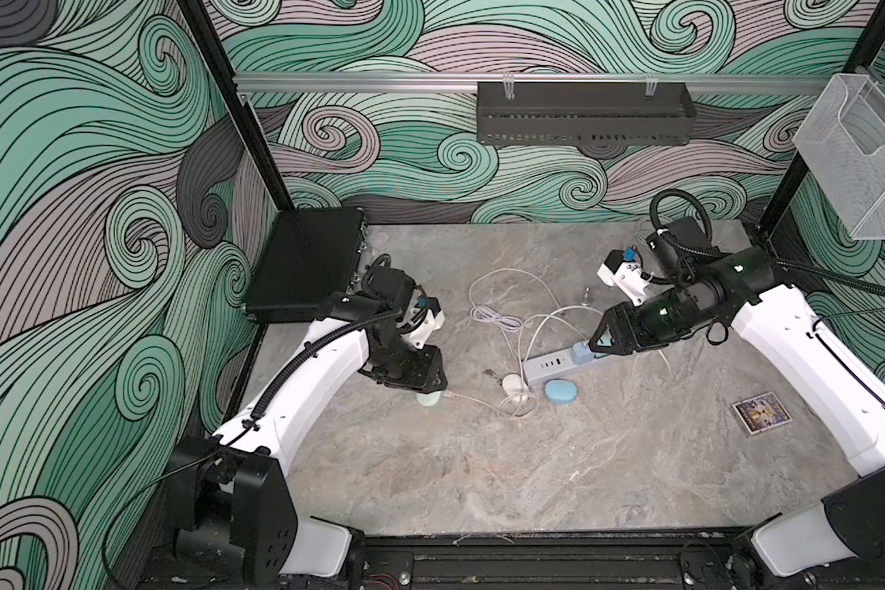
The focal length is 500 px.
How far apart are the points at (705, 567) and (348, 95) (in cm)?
105.4
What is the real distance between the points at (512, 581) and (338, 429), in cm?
39.6
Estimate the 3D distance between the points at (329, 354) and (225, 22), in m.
0.721
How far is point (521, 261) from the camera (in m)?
1.167
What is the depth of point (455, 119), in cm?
105.7
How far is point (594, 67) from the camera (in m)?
0.967
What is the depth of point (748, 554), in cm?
66.2
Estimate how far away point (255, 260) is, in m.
1.090
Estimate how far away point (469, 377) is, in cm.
97.9
